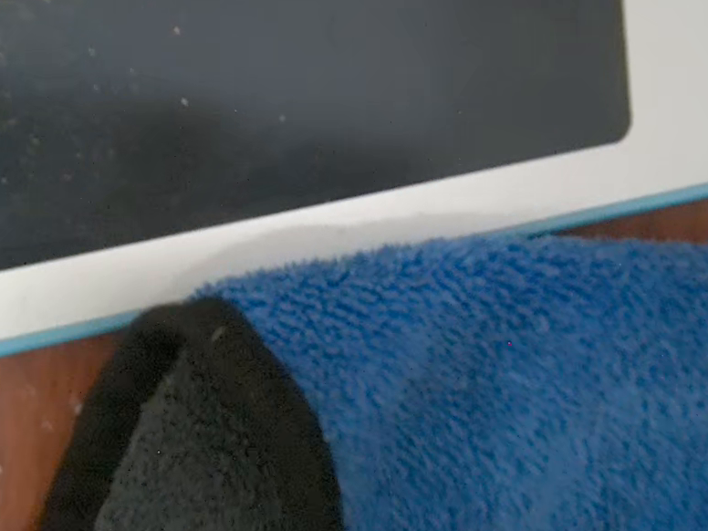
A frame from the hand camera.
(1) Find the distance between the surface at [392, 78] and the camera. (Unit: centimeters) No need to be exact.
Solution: Around 9cm.
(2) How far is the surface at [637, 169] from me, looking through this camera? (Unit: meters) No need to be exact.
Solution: Looks like 0.11m.
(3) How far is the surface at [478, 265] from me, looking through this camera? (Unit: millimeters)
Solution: Depth: 91mm.
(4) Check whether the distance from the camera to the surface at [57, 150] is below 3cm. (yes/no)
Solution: No.
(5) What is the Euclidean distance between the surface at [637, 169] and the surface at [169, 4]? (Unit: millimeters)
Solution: Looks like 79mm.
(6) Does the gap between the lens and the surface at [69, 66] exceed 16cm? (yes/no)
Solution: No.
